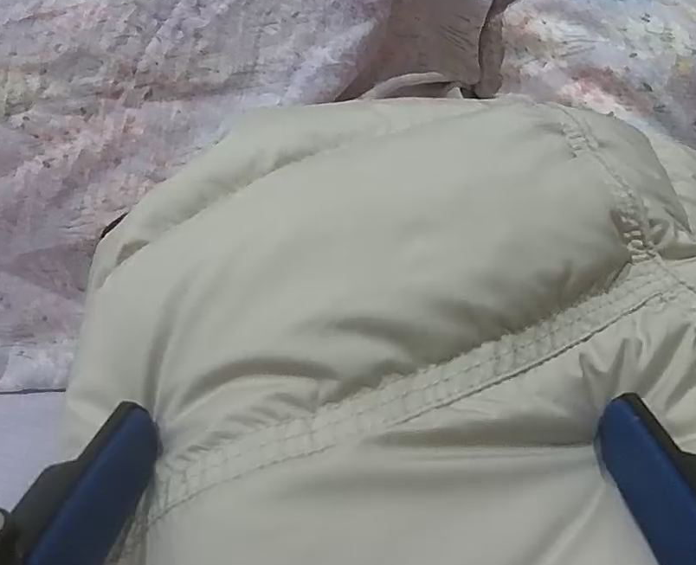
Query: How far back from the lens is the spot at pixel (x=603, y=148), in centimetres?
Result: ~12.0 cm
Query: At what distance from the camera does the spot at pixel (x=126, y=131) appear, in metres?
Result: ~0.219 m
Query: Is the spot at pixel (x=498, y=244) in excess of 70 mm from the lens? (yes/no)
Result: yes
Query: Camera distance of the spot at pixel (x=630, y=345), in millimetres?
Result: ~101 mm
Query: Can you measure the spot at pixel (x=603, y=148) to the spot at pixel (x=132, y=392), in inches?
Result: ~4.9 in
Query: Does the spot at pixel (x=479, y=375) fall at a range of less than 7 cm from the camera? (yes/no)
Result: no
